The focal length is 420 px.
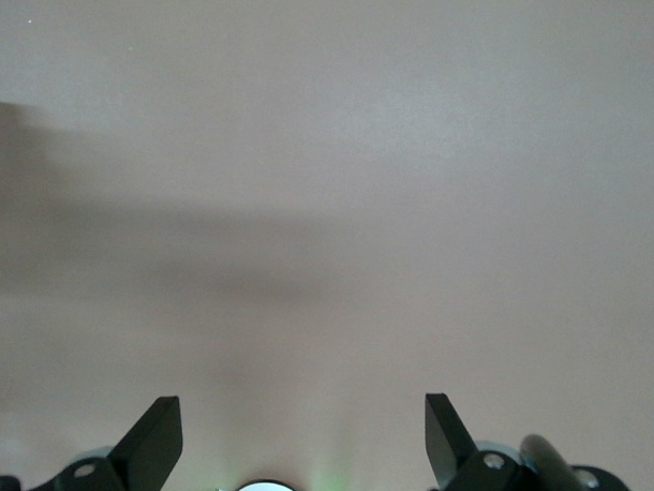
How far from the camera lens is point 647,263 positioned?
599 mm

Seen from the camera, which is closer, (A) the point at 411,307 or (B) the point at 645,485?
(A) the point at 411,307

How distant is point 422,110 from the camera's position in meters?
0.572

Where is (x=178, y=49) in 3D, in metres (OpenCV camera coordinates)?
(-0.203, -0.268, 0.569)

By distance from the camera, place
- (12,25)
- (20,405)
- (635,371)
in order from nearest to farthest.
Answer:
(12,25) → (635,371) → (20,405)

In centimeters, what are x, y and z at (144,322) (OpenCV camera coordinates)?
(-28.7, 12.1, 65.0)

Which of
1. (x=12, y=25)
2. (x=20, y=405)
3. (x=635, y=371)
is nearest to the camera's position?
(x=12, y=25)

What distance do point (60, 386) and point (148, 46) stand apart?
1.814 ft

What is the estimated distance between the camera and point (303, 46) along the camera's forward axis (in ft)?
1.843

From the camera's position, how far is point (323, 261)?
0.619 m

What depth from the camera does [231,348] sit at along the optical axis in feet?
2.142

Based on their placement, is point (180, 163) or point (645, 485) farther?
point (645, 485)

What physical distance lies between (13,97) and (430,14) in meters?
0.591

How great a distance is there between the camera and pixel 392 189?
59.4 cm

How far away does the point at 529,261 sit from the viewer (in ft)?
1.987

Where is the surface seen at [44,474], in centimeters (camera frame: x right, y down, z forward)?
(-49.1, 39.8, 71.4)

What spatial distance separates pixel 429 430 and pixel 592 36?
0.615 meters

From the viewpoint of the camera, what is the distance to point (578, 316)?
2.030 feet

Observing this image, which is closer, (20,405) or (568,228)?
(568,228)

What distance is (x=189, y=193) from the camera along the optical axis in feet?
1.993

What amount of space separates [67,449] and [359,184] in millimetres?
666

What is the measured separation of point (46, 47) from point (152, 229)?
285 millimetres

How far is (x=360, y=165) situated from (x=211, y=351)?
0.369 metres
